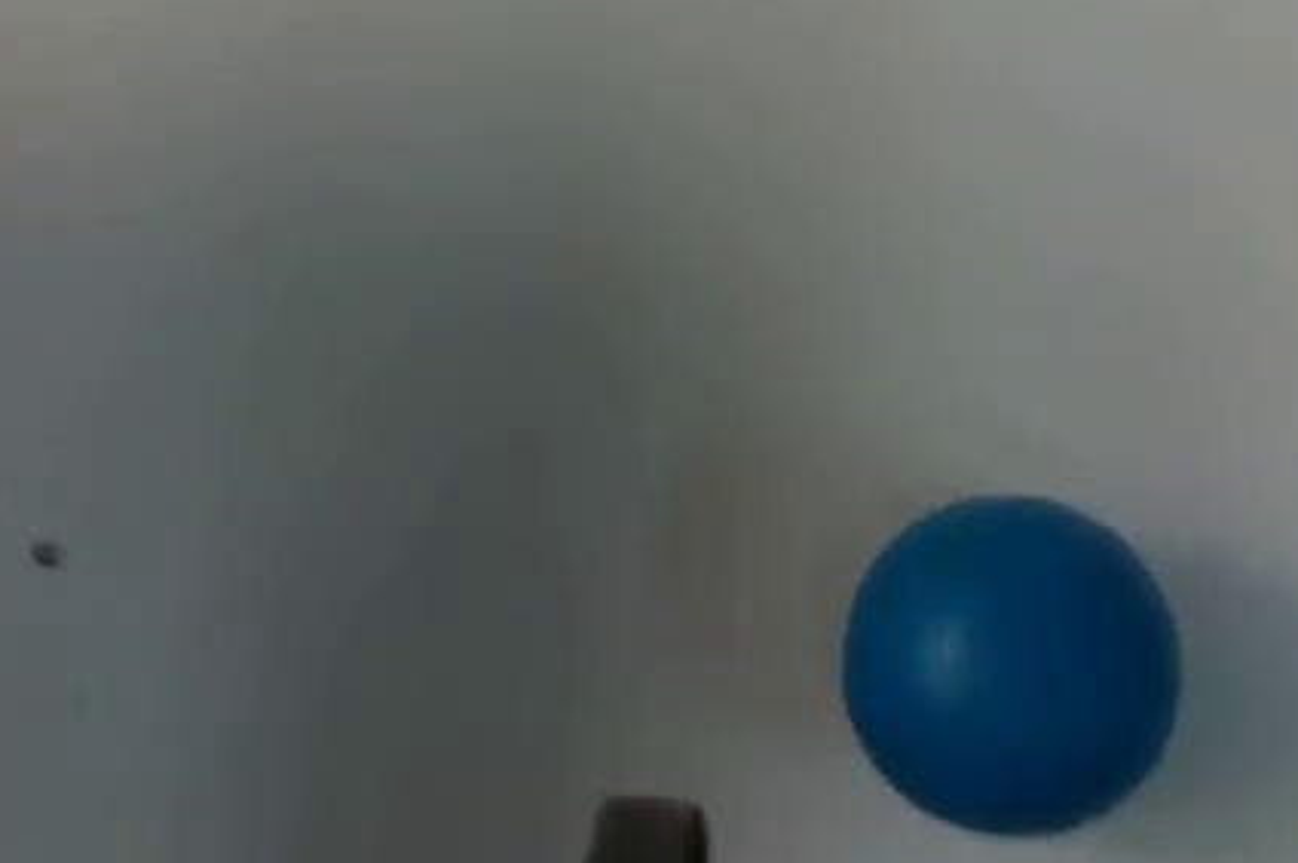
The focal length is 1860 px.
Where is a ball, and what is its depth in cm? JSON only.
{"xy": [1011, 641], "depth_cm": 22.8}
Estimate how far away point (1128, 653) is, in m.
0.23
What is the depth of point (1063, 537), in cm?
23.5
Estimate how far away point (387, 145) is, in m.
0.28
